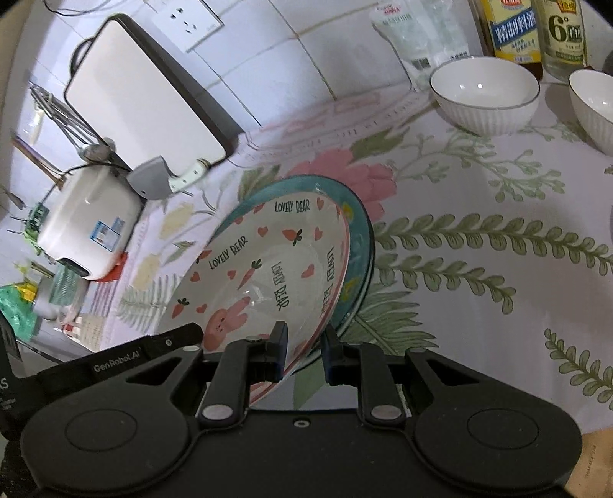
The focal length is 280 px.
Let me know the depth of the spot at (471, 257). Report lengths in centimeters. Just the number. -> 19.6
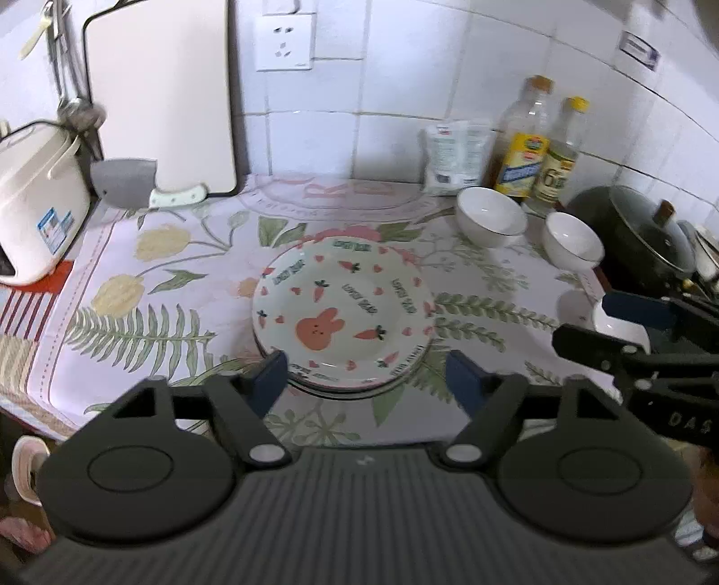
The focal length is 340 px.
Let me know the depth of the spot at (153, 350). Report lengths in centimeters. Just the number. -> 34.6
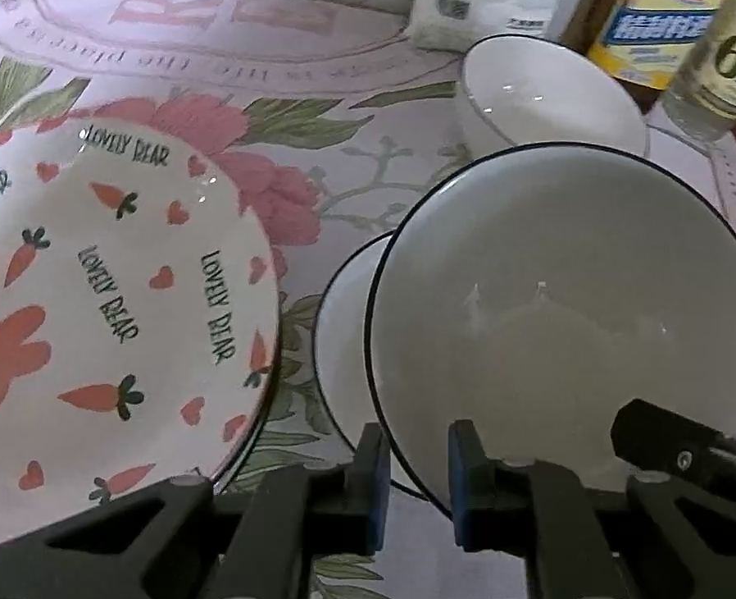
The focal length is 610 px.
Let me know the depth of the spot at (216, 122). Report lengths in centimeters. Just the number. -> 34.4
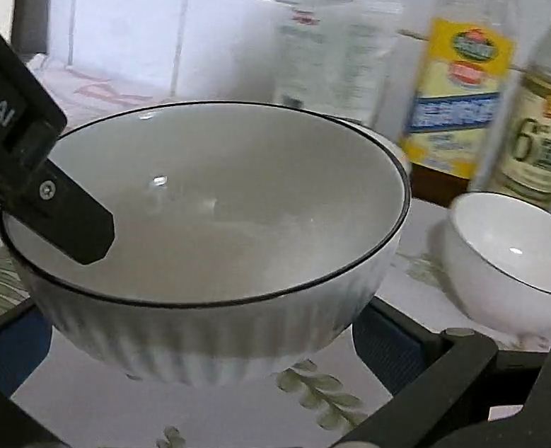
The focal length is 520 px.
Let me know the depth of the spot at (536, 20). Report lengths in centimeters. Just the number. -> 41.6
